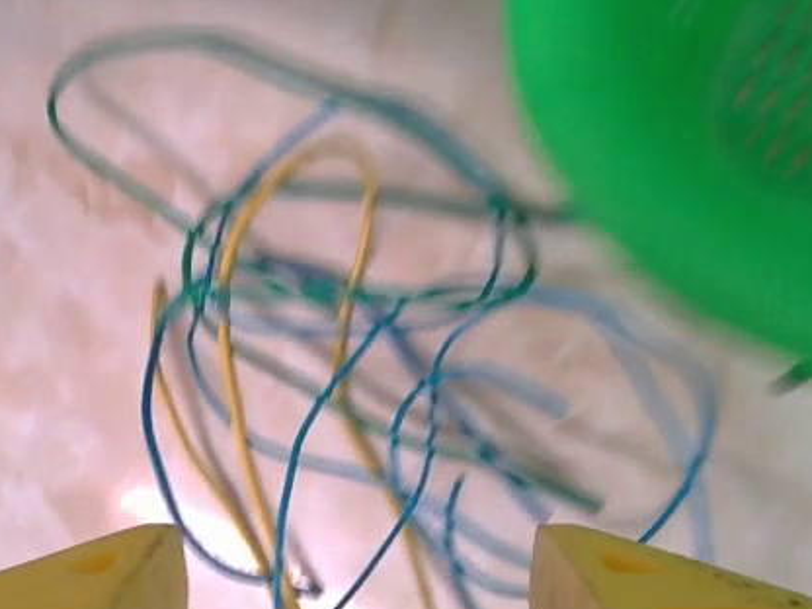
To get the tool pointing straight at the bright green basket located at (742, 0), which way do I go and by how much?
Right 104 mm, up 49 mm
How far must you still advance to be level with the bright green basket located at (742, 0)?
147 mm
